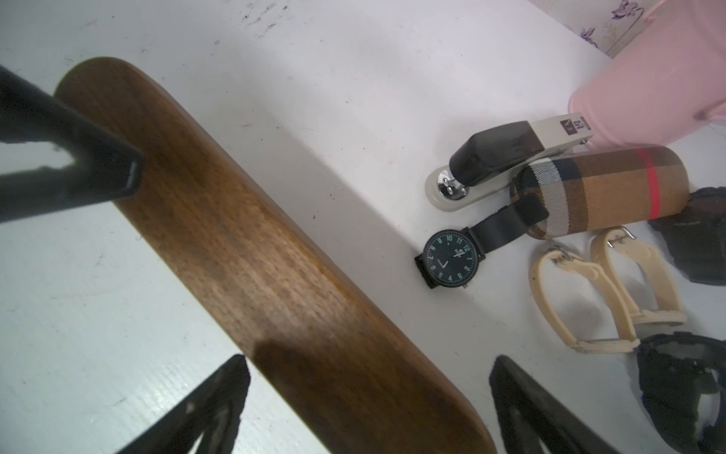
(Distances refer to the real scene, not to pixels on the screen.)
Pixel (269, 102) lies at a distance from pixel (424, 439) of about 24.5 centimetres.
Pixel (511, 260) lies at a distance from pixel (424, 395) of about 15.6 centimetres.
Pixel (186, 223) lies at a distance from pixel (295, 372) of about 7.3 centimetres.
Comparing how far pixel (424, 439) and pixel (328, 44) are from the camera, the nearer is pixel (424, 439).
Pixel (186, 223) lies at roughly 10.8 centimetres from the camera.
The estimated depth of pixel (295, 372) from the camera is 9.7 centimetres.
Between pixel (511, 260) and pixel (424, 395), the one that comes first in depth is pixel (424, 395).
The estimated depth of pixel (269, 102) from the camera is 22.7 centimetres.
